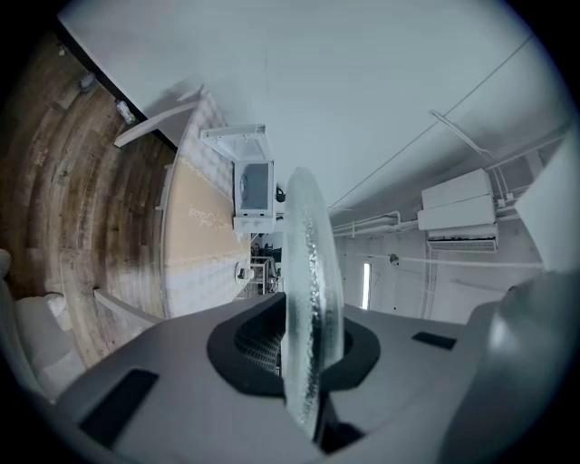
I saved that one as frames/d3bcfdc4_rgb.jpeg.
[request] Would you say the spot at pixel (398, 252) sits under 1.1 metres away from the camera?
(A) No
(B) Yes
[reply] (A)
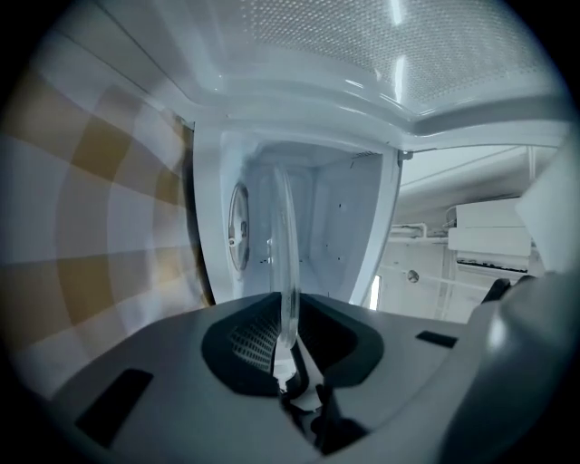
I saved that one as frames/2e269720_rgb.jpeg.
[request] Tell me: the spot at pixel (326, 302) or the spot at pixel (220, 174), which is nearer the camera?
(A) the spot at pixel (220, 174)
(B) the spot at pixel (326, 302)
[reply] (B)
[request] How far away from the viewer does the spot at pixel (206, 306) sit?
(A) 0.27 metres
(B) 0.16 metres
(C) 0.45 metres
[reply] (B)
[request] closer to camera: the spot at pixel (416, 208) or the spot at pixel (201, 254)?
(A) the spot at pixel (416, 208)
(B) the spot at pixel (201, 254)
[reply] (B)
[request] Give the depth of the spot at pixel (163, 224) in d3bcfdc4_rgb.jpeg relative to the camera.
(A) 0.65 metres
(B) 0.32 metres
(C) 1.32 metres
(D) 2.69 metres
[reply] (B)
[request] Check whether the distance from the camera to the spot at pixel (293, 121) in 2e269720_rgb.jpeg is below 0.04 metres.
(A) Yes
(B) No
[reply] (B)
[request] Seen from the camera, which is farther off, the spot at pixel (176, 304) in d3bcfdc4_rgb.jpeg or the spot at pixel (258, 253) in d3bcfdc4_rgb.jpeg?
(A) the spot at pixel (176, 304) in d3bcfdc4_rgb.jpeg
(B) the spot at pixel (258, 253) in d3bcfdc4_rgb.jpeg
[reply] (B)
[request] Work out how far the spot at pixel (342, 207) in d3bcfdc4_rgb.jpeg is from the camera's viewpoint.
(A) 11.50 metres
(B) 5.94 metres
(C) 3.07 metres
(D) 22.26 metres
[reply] (C)
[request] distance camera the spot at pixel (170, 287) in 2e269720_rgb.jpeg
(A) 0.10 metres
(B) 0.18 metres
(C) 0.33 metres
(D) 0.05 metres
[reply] (A)
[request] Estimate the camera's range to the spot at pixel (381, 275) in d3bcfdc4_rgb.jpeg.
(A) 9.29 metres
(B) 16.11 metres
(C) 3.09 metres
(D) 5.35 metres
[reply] (C)
